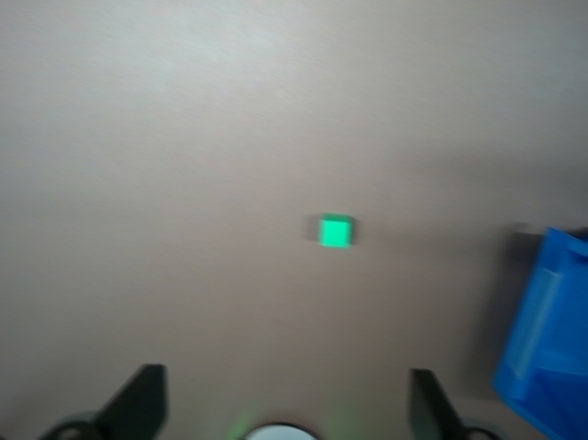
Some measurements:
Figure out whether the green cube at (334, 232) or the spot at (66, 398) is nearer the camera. the green cube at (334, 232)
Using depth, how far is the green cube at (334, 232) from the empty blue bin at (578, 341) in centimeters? 38.2cm
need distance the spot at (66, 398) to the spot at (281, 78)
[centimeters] 64.4cm
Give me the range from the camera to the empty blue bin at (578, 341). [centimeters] 55.5cm
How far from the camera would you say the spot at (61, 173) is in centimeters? 59.7cm
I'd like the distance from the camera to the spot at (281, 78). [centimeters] 51.9cm
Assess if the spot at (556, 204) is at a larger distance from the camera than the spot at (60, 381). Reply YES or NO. NO
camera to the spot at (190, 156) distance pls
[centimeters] 56.4cm
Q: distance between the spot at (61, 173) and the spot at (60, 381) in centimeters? 36.4cm
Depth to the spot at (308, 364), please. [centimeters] 63.3cm
